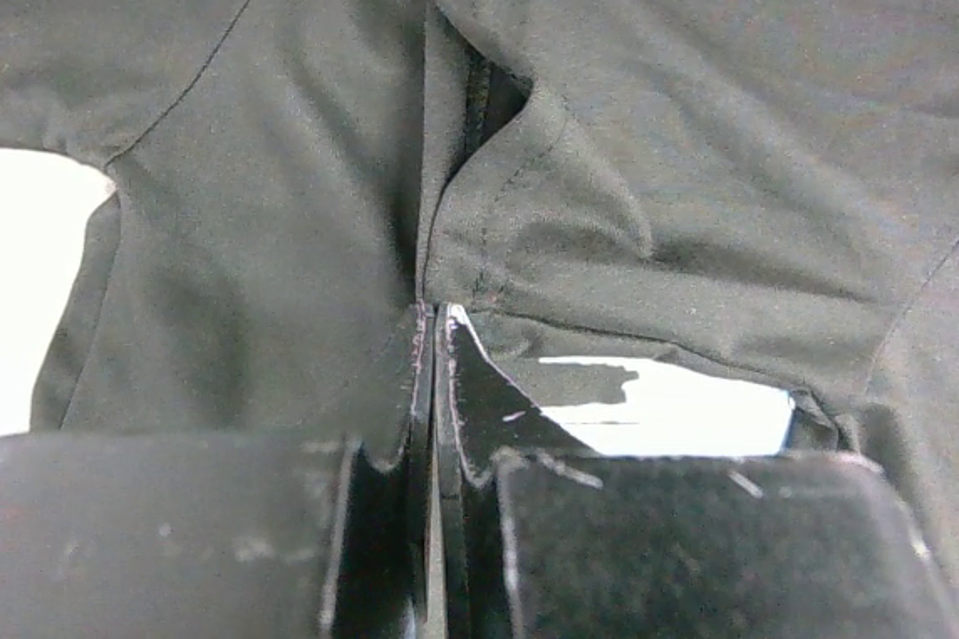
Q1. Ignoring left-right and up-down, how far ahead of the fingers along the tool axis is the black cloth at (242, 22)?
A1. 7.1 centimeters in the pointing direction.

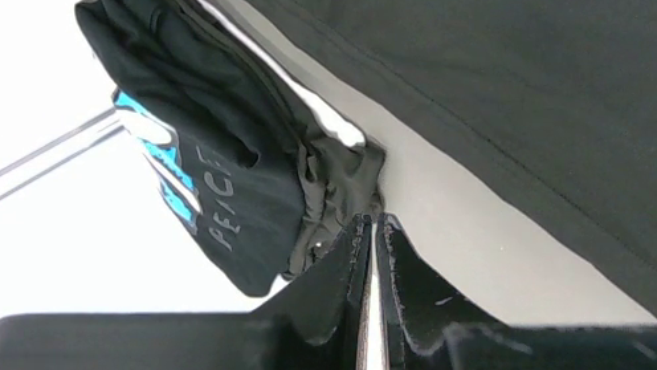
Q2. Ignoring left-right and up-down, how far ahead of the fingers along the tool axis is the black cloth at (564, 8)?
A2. 8.3 centimeters in the pointing direction.

